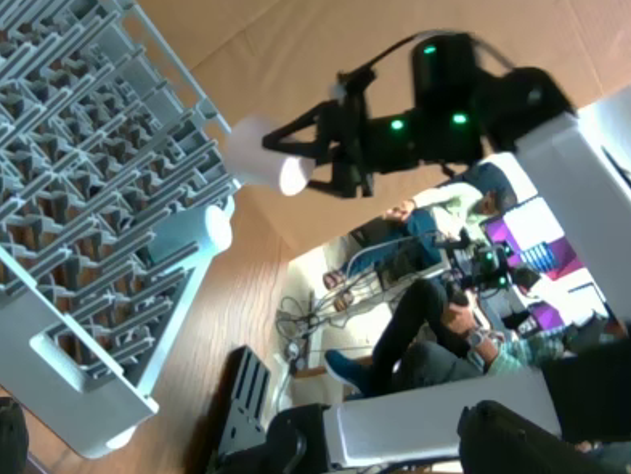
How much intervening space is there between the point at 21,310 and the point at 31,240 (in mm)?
142

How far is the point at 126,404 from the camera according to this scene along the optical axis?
0.398 m

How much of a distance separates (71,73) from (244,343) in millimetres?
432

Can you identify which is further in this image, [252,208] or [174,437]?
[252,208]

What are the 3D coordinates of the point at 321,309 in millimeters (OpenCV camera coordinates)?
(26, 410, 2983)

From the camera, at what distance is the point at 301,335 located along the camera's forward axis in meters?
2.756

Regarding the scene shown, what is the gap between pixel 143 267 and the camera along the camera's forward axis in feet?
1.959

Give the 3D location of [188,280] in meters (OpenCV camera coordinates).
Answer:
(-0.159, 0.054, 0.637)

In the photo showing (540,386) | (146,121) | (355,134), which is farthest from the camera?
(146,121)

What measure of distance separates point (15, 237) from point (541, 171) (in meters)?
0.476

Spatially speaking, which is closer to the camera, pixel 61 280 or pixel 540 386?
pixel 540 386

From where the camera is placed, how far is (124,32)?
708 millimetres

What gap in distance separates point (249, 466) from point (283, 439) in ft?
0.181

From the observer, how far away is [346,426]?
1.612ft

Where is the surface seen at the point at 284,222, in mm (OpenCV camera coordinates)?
(-63, -28, 1029)

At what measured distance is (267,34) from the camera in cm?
84.6

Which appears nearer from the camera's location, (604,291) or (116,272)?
(604,291)

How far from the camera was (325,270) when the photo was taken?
3233 mm

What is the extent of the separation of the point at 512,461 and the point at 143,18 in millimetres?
756

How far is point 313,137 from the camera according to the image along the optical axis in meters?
0.544

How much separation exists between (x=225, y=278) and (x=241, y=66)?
36.4 cm

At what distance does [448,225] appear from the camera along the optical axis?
126.85 inches

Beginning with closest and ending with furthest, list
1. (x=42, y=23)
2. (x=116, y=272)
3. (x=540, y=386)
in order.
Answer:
(x=540, y=386)
(x=116, y=272)
(x=42, y=23)
